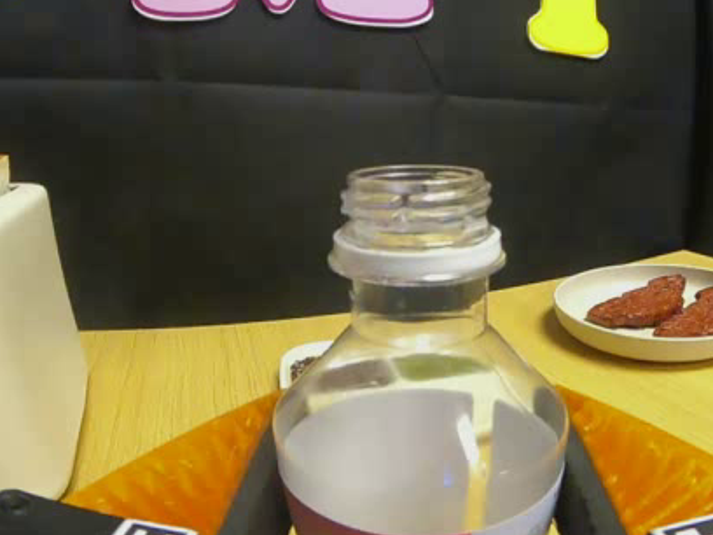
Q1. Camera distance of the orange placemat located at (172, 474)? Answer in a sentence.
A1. It's 11.2 cm away.

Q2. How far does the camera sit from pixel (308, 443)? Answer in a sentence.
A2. It's roughly 10.7 cm from the lens.

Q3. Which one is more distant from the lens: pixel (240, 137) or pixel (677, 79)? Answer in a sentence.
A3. Pixel (677, 79) is the farther one.

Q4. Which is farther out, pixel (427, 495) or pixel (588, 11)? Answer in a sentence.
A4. That would be pixel (588, 11).

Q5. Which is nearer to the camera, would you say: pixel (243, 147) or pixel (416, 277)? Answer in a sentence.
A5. Pixel (416, 277) is closer to the camera.

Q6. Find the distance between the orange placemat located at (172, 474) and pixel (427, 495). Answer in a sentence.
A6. I'd say 5.3 cm.

